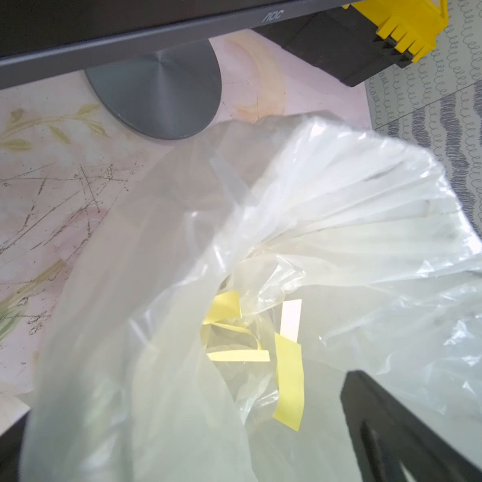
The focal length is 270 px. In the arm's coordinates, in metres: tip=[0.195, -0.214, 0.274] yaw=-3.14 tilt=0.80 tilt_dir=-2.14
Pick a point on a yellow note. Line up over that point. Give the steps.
Yellow note: at (289, 410)
Going straight down, the gripper lands at: (111, 320)
Error right in the picture ≈ 0.119 m
Error up in the picture ≈ -0.059 m
Picture right, in the arm's axes = (cos(yaw), sin(yaw)) = (cos(-3.14), sin(-3.14)) = (-1.000, -0.002)
Picture up, in the arm's axes = (-sin(yaw), cos(yaw)) = (0.002, -1.000)
Move = error right · picture right + error up · picture up = 0.119 · (-1.000, -0.002) + (-0.059) · (0.002, -1.000) = (-0.119, 0.059) m
Target = tip + move = (0.195, -0.214) + (-0.119, 0.059) = (0.076, -0.155) m
Distance to move = √((-0.119)² + 0.059²) = 0.133 m
Lined up before moving (within 0.02 m)? 0.133 ≥ 0.02, so no
